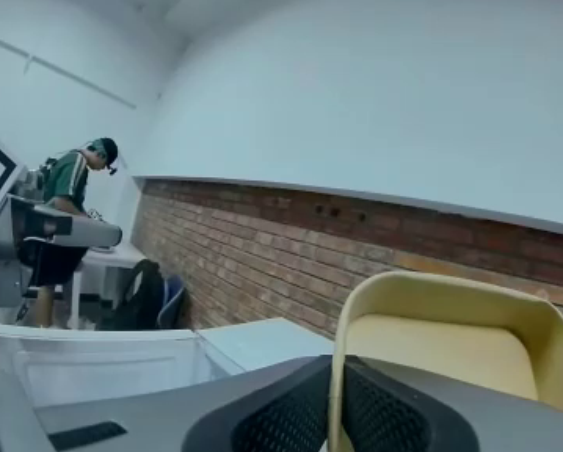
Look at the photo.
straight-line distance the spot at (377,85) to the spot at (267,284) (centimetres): 93
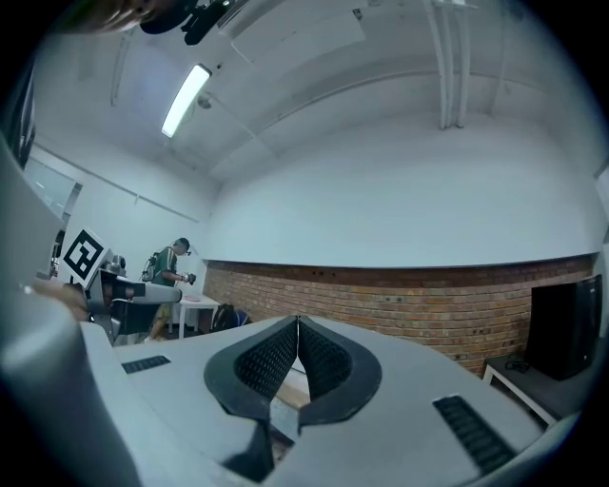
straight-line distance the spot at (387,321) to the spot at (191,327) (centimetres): 319
